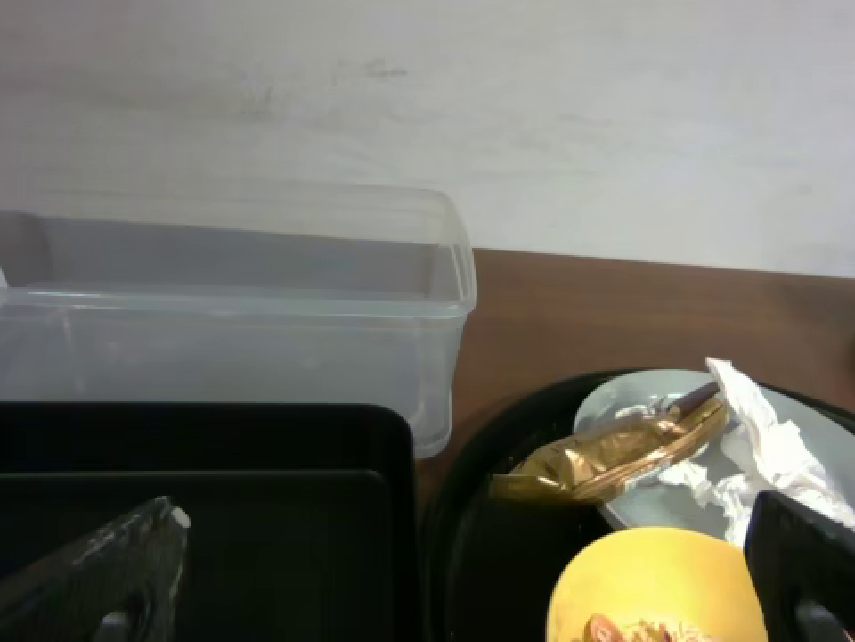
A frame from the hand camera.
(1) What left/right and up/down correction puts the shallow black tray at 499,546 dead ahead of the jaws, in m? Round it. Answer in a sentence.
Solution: Adjust 0.01 m to the right and 0.16 m down.
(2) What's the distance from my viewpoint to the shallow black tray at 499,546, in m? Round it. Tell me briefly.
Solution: Close to 0.30 m.
